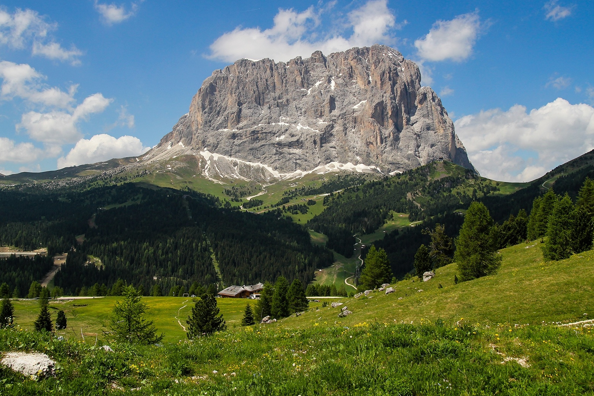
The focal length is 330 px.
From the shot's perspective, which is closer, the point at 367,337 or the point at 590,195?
the point at 367,337

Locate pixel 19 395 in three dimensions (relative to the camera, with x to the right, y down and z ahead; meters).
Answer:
(-6.30, 4.47, 7.50)

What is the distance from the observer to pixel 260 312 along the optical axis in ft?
224

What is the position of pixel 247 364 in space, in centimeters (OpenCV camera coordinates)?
(-171, 562, 1145)

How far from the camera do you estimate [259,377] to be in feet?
30.9

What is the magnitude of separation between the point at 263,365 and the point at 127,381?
158 inches

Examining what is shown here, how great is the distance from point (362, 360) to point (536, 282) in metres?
25.5

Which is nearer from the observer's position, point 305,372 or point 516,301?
point 305,372

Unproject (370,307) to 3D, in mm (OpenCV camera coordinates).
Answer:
(8575, 12977, 40617)

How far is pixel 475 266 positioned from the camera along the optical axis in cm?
4315

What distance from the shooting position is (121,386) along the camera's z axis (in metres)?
9.25

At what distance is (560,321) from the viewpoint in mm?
20200

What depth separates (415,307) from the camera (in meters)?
33.0

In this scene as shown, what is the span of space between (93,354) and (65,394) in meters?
2.87

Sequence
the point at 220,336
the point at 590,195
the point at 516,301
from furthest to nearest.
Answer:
the point at 590,195 > the point at 516,301 > the point at 220,336

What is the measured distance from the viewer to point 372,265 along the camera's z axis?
71433 millimetres

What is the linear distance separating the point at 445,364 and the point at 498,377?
1.22 meters

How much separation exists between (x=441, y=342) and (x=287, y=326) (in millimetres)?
31656

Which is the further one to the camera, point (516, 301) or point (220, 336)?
point (516, 301)

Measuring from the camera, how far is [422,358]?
993cm

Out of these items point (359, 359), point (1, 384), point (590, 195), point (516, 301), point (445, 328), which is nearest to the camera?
point (1, 384)

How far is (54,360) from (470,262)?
4466 cm

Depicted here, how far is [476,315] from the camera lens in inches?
1005
